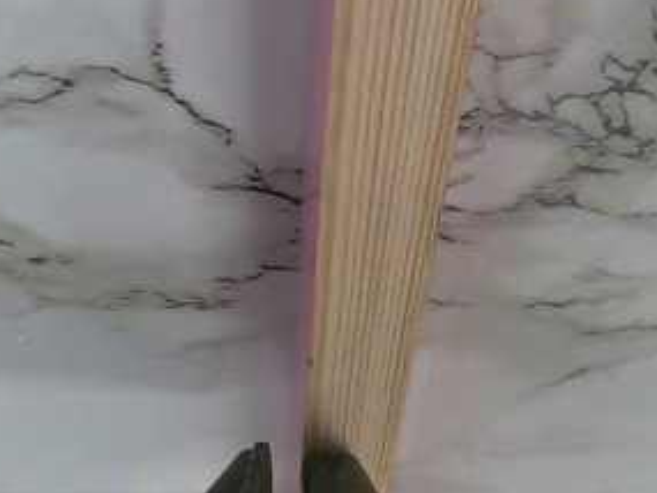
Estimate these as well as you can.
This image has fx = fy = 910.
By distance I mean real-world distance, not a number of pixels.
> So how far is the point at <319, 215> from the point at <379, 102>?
0.018 m
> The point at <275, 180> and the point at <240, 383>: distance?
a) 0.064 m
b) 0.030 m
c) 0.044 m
c
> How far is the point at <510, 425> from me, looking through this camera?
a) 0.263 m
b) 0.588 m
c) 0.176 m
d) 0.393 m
c
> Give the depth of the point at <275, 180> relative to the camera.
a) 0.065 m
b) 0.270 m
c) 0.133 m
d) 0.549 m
c
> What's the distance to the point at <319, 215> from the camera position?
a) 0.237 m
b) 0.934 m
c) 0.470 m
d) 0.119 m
d
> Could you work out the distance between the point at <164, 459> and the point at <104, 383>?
0.024 m
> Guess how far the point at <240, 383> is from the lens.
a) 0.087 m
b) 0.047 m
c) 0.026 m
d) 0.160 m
d
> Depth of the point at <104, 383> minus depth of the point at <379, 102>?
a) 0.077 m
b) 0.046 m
b
